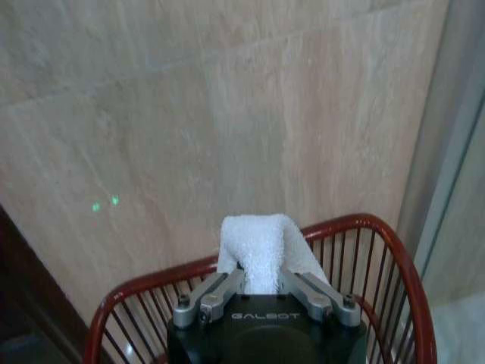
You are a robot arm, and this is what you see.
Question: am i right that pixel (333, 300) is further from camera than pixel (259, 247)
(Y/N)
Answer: N

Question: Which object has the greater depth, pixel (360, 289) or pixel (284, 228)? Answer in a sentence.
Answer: That's pixel (360, 289).

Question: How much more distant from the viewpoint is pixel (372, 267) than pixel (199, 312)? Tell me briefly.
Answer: 0.268 metres.

